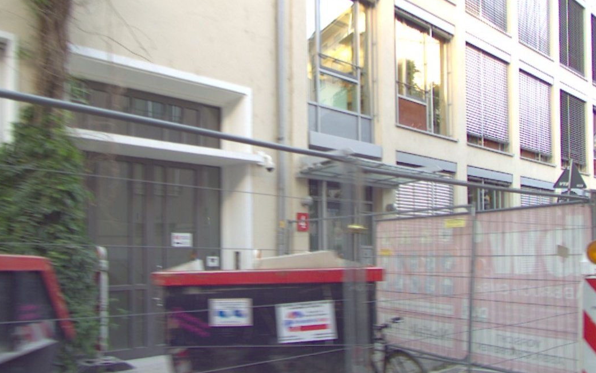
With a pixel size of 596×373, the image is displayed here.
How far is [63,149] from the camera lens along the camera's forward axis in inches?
236

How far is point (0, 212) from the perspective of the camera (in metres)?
5.96

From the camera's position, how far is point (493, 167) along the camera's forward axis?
15631 mm

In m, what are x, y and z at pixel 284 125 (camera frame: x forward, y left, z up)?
(9.87, 0.26, 0.98)

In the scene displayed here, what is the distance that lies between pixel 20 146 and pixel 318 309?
4127mm

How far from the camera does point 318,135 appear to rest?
34.1 ft

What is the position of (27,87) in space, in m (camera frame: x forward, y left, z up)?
(1.94, 0.96, 0.34)

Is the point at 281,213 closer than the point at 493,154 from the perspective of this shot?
Yes

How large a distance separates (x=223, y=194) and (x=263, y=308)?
16.6 feet

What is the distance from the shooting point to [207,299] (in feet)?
14.6

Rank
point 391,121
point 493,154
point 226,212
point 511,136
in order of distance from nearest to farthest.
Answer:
1. point 226,212
2. point 391,121
3. point 493,154
4. point 511,136

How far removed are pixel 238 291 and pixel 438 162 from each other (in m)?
9.93

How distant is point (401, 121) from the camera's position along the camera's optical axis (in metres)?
12.6

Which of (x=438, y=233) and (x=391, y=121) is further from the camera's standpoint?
(x=391, y=121)

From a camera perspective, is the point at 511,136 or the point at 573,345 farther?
the point at 511,136

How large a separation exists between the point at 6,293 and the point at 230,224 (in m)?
5.61

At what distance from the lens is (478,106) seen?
50.2 ft

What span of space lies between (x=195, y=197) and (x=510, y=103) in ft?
36.1

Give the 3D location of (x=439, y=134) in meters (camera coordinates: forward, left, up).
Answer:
(13.60, -3.13, 1.09)

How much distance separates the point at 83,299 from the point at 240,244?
313 cm

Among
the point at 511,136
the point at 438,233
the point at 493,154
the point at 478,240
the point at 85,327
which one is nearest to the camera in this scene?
the point at 85,327

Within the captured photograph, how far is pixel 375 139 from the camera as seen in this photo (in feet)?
39.3

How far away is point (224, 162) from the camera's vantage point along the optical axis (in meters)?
9.20
